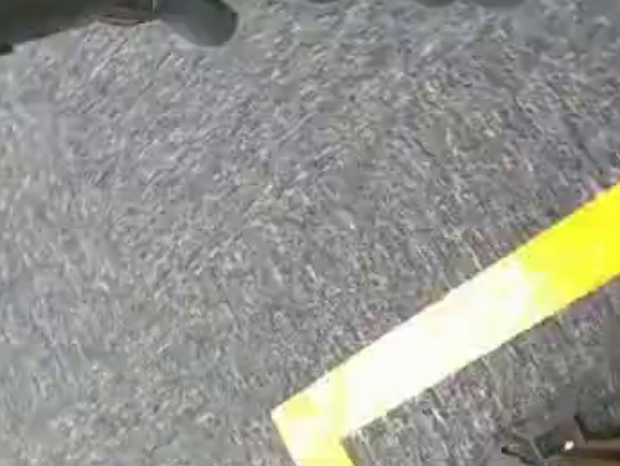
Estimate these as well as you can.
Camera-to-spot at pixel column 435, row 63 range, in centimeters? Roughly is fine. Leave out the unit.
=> 65
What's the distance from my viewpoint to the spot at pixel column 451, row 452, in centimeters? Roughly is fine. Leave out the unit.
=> 64
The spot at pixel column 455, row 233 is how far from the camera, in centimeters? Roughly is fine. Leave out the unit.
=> 63
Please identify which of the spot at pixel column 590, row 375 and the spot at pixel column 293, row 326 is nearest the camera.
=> spot at pixel column 590, row 375
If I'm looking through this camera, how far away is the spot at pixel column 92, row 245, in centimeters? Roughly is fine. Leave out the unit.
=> 88
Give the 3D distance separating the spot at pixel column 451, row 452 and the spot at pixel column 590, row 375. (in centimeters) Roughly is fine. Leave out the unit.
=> 14
